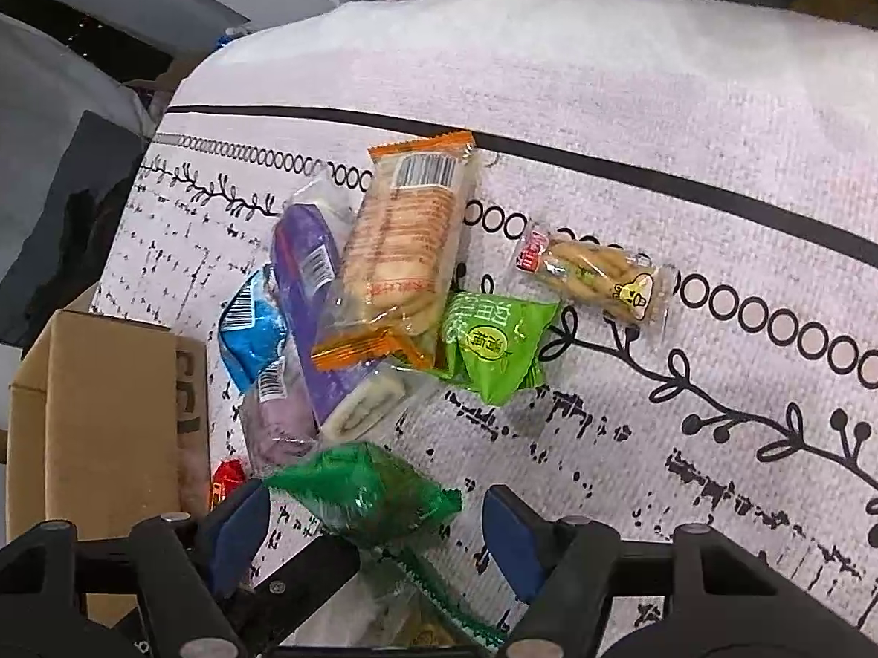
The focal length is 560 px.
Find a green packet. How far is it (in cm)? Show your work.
Pixel: (491, 337)
Edge pixels: (440, 337), (536, 356)
Size in the image = sqrt((536 - 440)^2 + (356 - 337)^2) = 98 px
Physical size ≈ 3.2 cm
Depth = focal length * physical size / size in the image = 560 * 3.2 / 98 = 18.3 cm
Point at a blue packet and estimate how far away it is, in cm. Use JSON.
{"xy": [252, 330], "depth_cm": 26.8}
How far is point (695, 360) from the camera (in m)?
0.146
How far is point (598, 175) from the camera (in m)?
0.176
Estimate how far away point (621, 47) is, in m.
0.172
